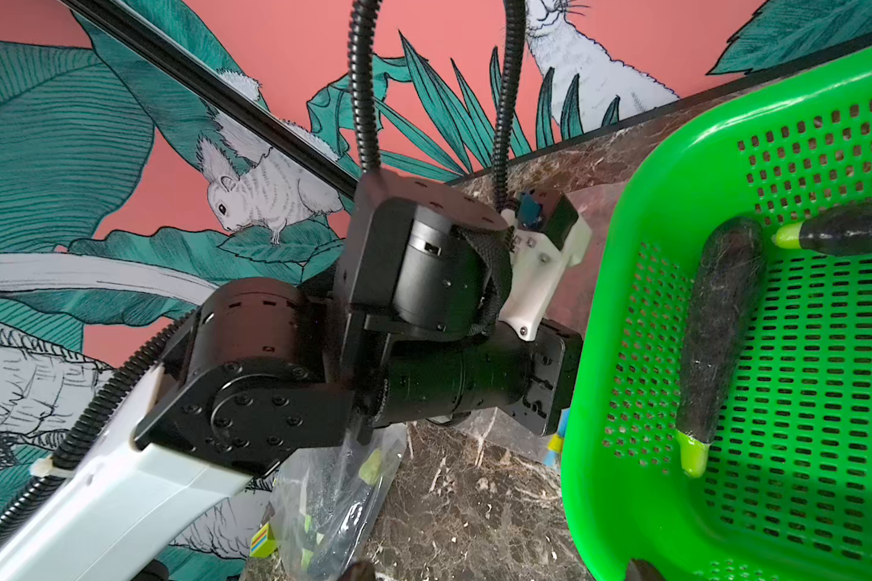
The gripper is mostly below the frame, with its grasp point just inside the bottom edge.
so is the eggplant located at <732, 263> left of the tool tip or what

No

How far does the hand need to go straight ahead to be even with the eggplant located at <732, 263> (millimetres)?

About 195mm, forward only.

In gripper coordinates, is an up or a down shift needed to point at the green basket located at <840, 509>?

Go down.

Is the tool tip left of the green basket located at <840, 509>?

Yes

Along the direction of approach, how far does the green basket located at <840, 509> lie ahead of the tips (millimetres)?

About 96mm, forward only.

